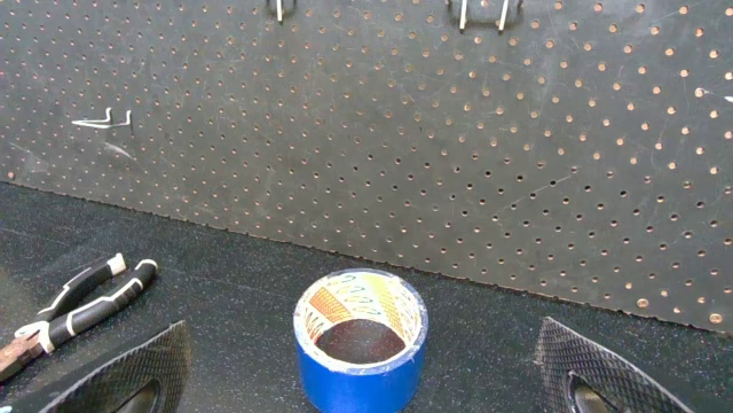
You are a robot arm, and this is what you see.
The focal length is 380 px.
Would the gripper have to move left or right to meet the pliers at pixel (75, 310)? left
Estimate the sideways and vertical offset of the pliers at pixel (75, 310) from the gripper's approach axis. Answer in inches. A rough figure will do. left 9 / down 5
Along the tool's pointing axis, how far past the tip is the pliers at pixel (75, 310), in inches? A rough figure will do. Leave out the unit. 5
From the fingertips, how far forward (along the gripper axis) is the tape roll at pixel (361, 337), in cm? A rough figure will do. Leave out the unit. 14
